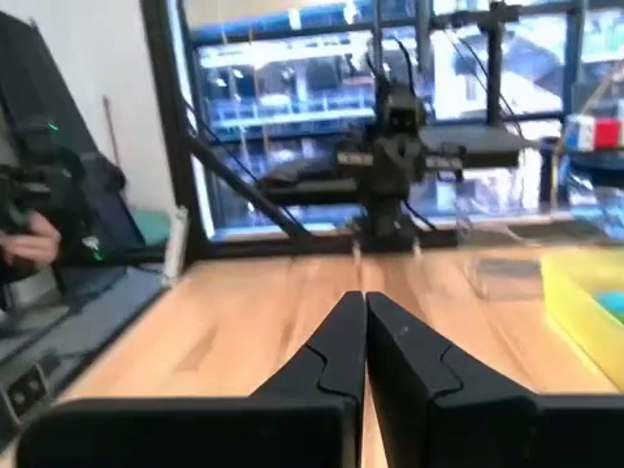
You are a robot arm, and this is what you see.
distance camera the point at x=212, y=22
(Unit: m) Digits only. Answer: 3.433
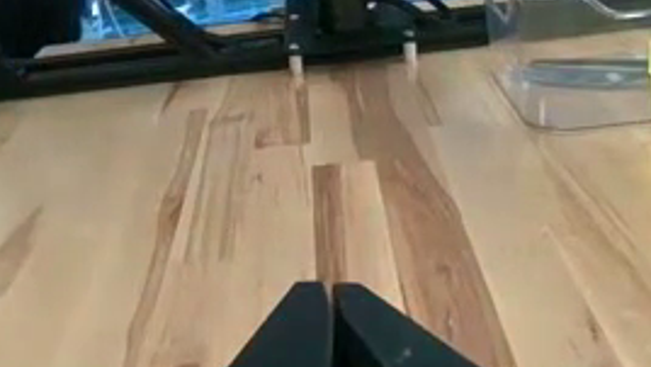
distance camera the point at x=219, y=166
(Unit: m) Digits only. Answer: 0.575
